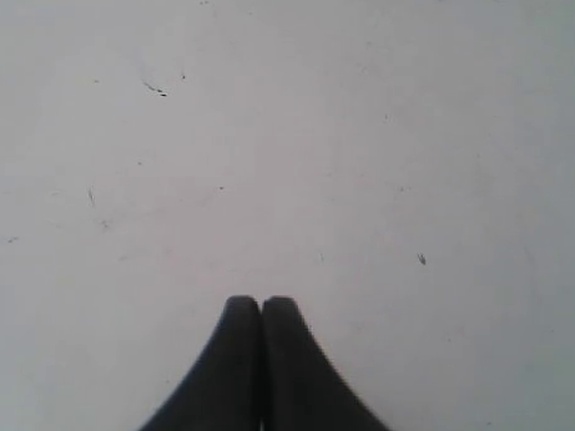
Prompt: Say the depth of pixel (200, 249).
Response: 0.243 meters.

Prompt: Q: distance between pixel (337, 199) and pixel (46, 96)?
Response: 0.147 meters.

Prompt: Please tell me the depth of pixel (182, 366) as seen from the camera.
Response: 0.213 meters.

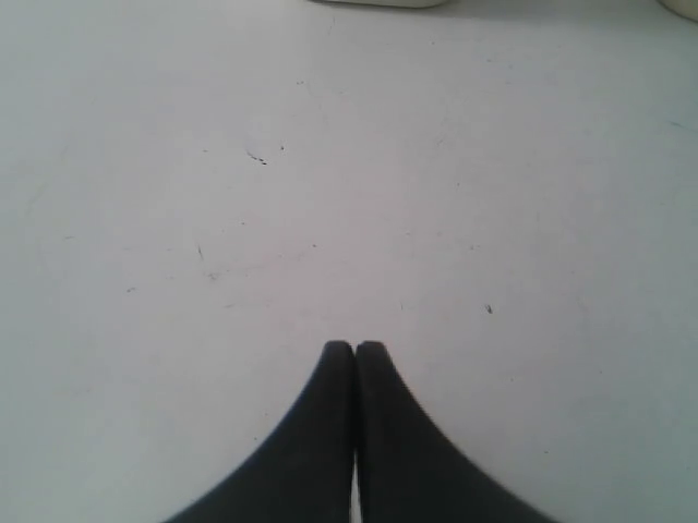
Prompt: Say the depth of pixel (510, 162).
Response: 0.315 meters.

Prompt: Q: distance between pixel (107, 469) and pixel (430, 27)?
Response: 0.351 meters.

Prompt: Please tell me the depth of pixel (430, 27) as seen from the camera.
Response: 0.403 meters.

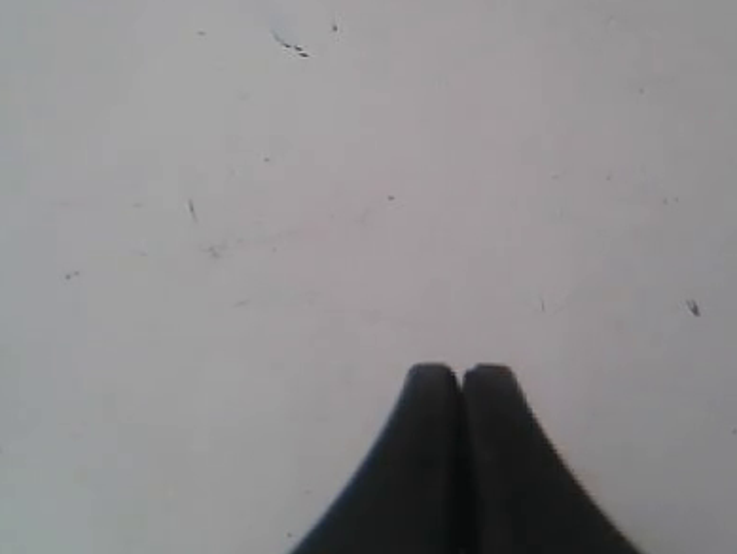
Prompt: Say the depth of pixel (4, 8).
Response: 0.307 meters.

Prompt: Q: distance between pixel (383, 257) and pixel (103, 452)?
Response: 0.083 meters.

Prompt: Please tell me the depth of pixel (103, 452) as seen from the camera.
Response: 0.221 meters.

